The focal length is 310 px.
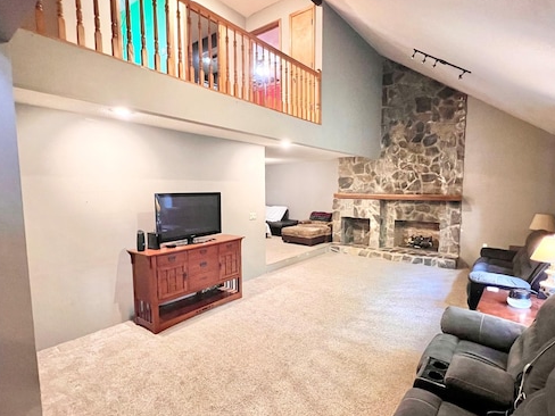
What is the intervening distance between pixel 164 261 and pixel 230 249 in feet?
3.11

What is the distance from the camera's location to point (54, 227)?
2958 mm

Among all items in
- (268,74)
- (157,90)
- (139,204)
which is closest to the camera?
(157,90)

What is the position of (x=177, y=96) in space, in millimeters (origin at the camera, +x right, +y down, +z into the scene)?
(-906, -1032, 2976)

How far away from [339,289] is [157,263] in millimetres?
2507

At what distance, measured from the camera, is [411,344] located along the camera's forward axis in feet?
9.03

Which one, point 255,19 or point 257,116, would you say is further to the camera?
point 255,19

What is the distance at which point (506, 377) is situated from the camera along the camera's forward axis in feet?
4.78

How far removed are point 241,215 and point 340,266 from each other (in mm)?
2184

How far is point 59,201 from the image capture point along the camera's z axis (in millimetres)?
2986

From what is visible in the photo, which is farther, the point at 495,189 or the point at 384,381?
the point at 495,189

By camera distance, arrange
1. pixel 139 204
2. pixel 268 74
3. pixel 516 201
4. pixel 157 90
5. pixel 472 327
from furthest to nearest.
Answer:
pixel 516 201 > pixel 268 74 > pixel 139 204 > pixel 157 90 > pixel 472 327

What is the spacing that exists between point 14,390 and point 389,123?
22.3ft

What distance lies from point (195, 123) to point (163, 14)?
124 inches

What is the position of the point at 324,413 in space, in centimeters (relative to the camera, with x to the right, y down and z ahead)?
(32, 136, 195)

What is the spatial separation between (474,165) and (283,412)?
18.3 feet

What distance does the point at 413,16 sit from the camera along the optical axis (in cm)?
291

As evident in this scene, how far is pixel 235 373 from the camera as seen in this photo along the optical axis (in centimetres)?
244

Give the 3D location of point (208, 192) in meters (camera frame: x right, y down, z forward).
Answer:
(-0.89, -0.19, 4.17)

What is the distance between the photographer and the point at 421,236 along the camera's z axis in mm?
6345

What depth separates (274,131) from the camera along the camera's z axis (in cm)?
400

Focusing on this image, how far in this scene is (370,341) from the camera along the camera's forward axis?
9.34 feet

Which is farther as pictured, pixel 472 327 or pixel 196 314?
pixel 196 314
